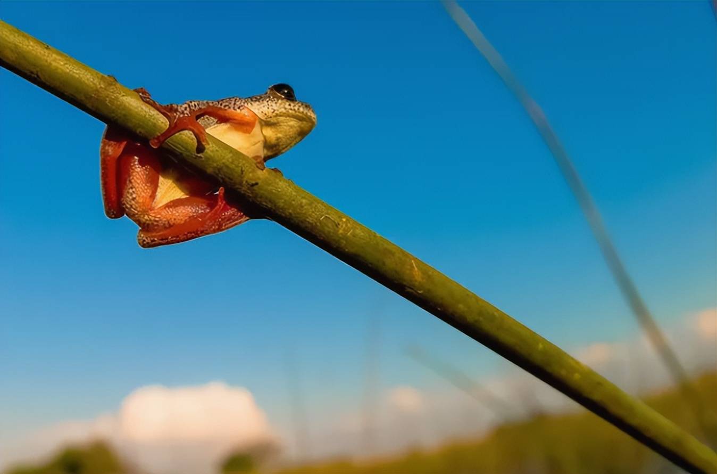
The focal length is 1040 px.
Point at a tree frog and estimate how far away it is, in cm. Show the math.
Position in the image: (185, 189)
Endpoints: (106, 213), (306, 103)
Apparent span = sqrt((306 - 106)**2 + (213 - 103)**2) = 228 px
Real span ~ 2.7 cm
Distance = focal length * real span / apparent span = 1040 * 2.7 / 228 = 12.3 cm
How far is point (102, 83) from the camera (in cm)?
8.9
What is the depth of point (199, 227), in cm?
11.8
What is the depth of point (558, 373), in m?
0.090
